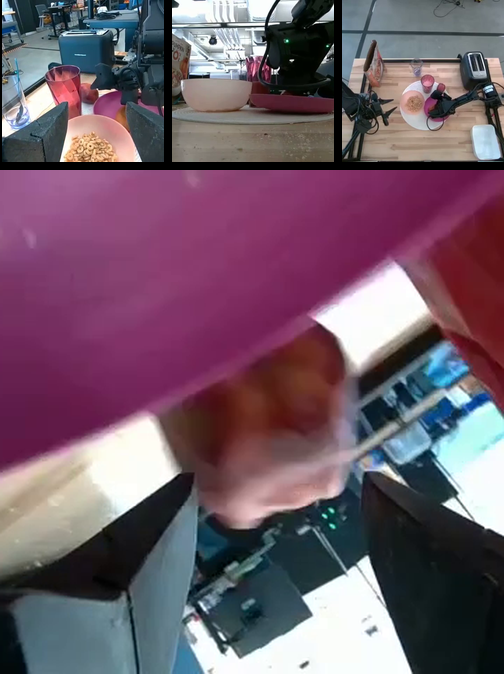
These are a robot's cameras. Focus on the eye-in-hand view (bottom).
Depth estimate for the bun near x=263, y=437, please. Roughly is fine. About 11 centimeters from the camera.
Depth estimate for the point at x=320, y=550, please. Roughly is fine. About 315 centimeters from the camera.
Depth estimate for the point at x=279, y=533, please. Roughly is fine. About 330 centimeters from the camera.
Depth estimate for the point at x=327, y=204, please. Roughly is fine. About 10 centimeters from the camera.
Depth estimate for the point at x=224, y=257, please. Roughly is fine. About 10 centimeters from the camera.
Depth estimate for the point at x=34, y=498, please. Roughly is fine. About 19 centimeters from the camera.
